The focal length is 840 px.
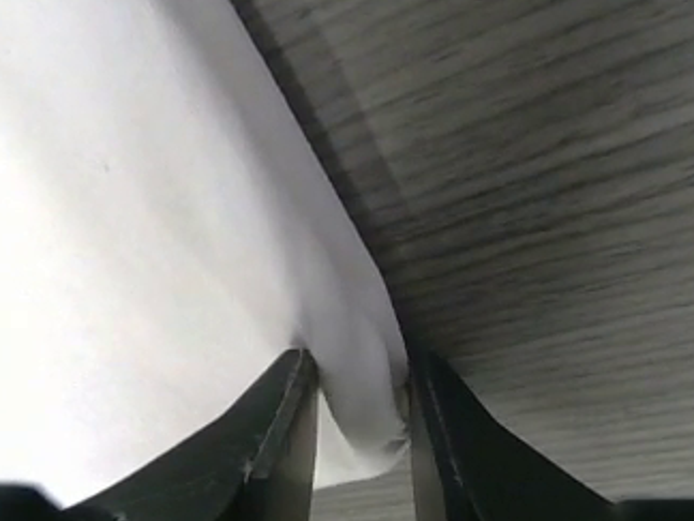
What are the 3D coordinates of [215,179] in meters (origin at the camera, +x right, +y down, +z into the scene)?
(-0.022, -0.013, 0.140)

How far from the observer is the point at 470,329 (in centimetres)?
14.5

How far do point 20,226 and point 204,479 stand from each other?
96mm

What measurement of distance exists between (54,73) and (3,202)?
0.108 ft

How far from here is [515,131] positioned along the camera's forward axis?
127 millimetres

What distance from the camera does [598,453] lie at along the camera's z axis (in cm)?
14.7

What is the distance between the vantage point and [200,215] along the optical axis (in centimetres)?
14.4

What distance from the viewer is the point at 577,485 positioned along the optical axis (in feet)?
0.289

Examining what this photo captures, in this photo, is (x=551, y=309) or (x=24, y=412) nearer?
(x=551, y=309)

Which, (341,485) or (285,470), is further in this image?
(341,485)

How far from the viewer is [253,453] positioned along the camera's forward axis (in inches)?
3.81

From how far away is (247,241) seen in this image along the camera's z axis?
143 mm

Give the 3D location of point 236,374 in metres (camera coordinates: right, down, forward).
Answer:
(-0.021, 0.022, 0.160)

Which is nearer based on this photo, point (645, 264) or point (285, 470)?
point (285, 470)

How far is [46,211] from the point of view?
0.161 metres

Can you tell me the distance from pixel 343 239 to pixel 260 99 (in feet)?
0.087

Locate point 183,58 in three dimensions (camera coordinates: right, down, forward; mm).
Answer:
(-26, -32, 133)

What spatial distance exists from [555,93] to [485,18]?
15 millimetres

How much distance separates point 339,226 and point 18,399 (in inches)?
3.81

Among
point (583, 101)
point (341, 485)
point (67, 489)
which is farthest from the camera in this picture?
point (67, 489)

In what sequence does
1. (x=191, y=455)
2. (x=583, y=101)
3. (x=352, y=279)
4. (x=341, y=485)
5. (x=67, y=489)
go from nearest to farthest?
1. (x=191, y=455)
2. (x=583, y=101)
3. (x=352, y=279)
4. (x=341, y=485)
5. (x=67, y=489)

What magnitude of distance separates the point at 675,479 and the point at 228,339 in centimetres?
8.3

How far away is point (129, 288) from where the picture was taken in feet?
0.529
